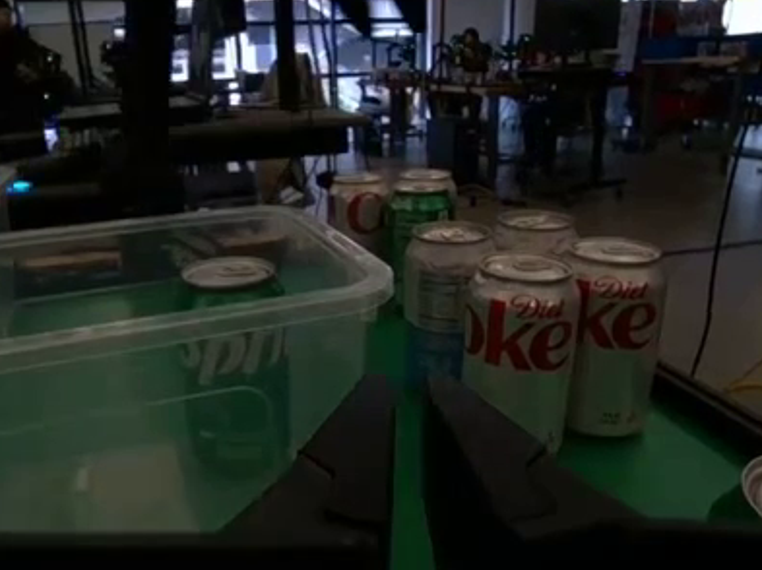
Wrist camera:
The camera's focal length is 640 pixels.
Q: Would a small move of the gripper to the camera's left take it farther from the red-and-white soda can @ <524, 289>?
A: Yes.
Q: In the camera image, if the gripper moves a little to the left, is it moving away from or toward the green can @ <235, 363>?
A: Toward.
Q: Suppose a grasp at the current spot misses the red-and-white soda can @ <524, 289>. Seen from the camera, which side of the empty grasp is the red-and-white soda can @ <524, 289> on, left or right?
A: Right.
